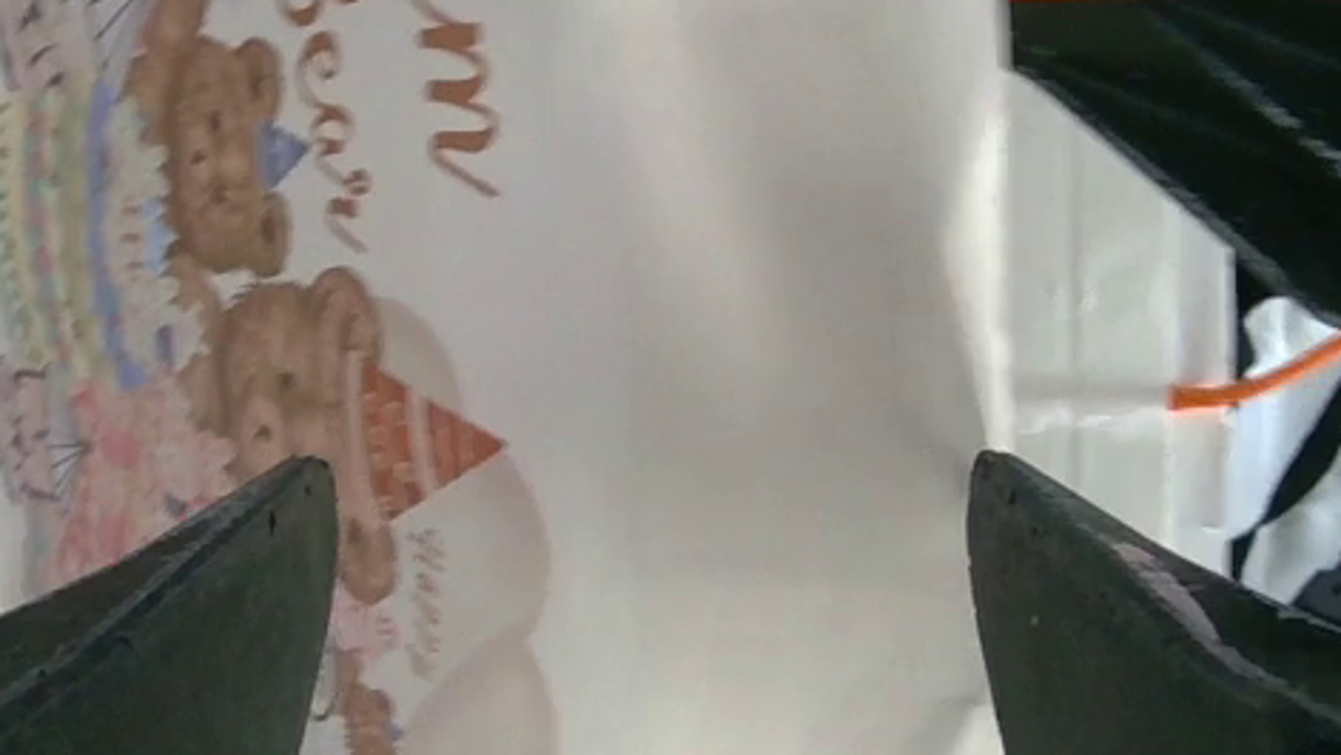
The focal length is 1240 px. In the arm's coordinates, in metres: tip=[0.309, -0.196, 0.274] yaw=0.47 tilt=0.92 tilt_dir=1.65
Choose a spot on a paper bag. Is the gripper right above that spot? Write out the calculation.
Paper bag: pixel (462, 103)
Where the gripper would land: (549, 438)
Offset right in the image ≈ -0.009 m
Offset up in the image ≈ 0.048 m
Image right, in the arm's axes = (cos(yaw), sin(yaw)) = (cos(0.47), sin(0.47)) = (0.892, 0.453)
Image up, in the arm's axes = (-sin(yaw), cos(yaw)) = (-0.453, 0.892)
Move = offset right × image right + offset up × image up = -0.009 × (0.892, 0.453) + 0.048 × (-0.453, 0.892) = (-0.030, 0.039) m
Goal = tip + move = (0.309, -0.196) + (-0.030, 0.039) = (0.279, -0.157) m
Length of the move = √((-0.030)² + 0.039²) = 0.049 m
Lined up (within 0.02 m)? 0.049 ≥ 0.02, so no
